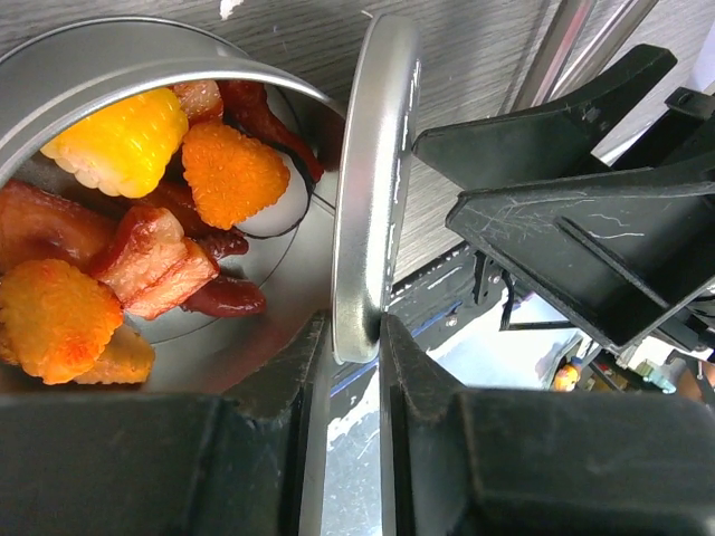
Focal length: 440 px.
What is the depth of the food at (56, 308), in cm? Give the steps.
Physical size: about 2.7 cm
Edges: (21, 365), (80, 272)
Size in pixels = sqrt((80 - 21)^2 + (365 - 272)^2) = 110 px
Depth = focal length * physical size / size in pixels = 440 * 2.7 / 110 = 10.8 cm
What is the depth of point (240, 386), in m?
0.083
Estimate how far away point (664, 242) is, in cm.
14.7
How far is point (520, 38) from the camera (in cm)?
26.2
